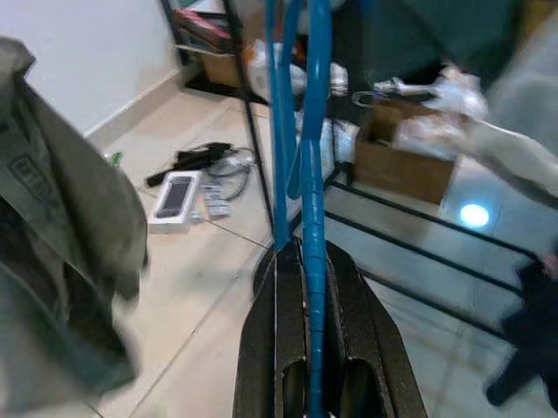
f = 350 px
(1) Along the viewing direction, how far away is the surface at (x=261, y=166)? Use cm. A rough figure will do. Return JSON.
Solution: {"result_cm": 66}
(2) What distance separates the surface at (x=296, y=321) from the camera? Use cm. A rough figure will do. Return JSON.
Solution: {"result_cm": 7}
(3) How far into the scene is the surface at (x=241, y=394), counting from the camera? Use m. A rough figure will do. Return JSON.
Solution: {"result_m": 0.06}
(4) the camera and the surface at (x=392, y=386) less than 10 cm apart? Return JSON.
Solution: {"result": true}
